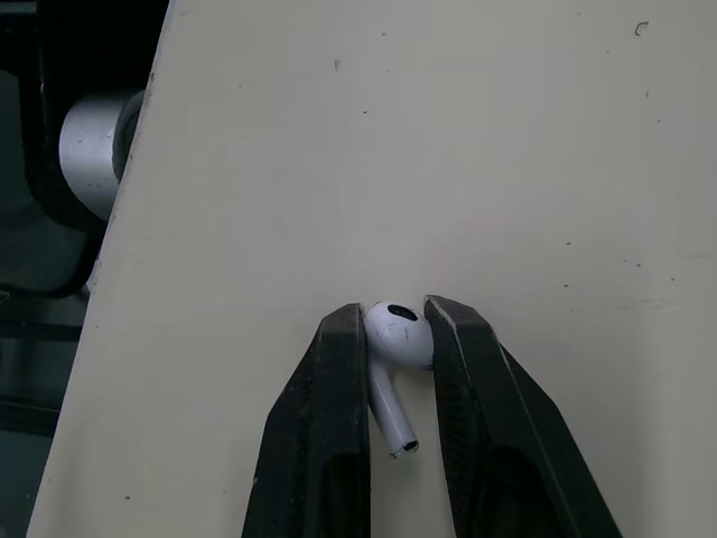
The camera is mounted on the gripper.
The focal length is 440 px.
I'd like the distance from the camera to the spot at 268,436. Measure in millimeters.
It's 66 mm away.
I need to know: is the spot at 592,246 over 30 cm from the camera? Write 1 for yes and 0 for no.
0
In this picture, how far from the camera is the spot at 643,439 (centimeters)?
It's roughly 9.2 cm from the lens.
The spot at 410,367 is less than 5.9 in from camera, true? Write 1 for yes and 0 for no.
1
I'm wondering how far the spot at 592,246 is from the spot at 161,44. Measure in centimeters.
~13.3 cm
